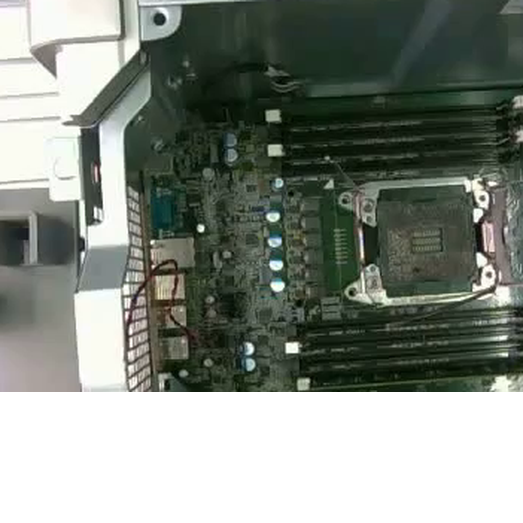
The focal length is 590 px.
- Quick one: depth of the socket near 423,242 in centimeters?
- It's about 35.6 cm away.
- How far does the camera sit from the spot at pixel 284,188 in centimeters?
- About 36.3 cm from the camera.
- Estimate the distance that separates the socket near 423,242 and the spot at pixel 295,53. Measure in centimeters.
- Roughly 14.0 cm in a straight line.
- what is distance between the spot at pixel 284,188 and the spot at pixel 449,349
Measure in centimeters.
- That's roughly 14.0 cm.
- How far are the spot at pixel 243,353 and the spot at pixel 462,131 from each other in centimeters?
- That's roughly 19.0 cm.
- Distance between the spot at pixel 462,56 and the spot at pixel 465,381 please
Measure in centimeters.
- Somewhere around 18.8 cm.
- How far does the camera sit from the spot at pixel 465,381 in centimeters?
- Approximately 34.5 cm.
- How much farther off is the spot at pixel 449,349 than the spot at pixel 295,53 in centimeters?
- Depth difference is 5.0 cm.
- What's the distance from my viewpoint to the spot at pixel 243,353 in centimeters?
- 34.6 cm.
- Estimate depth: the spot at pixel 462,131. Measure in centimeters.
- It's roughly 36.5 cm from the lens.
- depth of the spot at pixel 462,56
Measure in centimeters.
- 31.8 cm or so.
